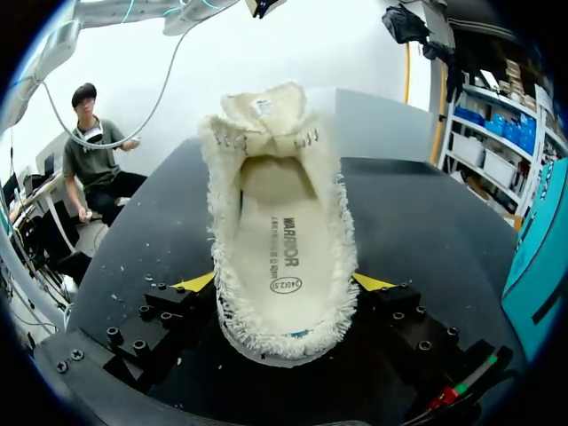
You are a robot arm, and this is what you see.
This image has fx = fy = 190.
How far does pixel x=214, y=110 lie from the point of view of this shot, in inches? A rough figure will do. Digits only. 49
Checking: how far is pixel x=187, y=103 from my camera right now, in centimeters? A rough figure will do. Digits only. 116
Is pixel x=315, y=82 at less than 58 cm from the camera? No
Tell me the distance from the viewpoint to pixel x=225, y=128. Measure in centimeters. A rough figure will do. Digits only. 12
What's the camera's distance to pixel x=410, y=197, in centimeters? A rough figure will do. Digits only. 23
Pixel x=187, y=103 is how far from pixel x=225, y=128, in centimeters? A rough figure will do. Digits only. 149
